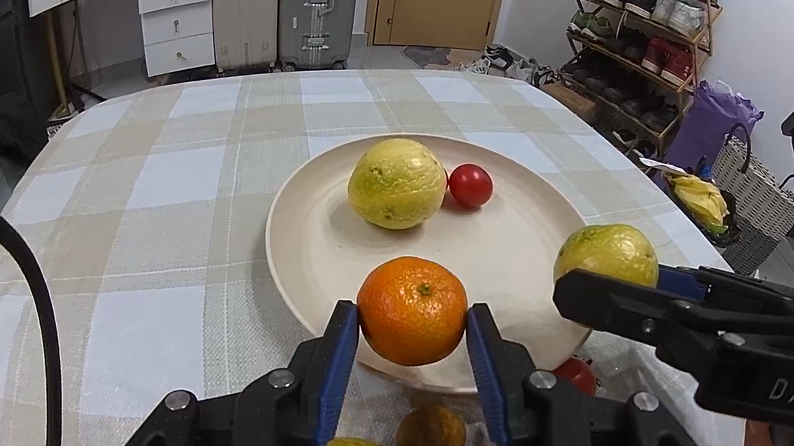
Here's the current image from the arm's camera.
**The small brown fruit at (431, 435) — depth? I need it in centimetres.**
13.4

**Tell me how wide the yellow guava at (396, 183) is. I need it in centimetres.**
6.3

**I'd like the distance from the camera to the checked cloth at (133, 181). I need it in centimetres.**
25.8

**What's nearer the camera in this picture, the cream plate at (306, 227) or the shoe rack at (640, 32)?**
cream plate

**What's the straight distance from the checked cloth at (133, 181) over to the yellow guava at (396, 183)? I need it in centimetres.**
25.8

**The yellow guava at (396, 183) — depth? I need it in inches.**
8.8

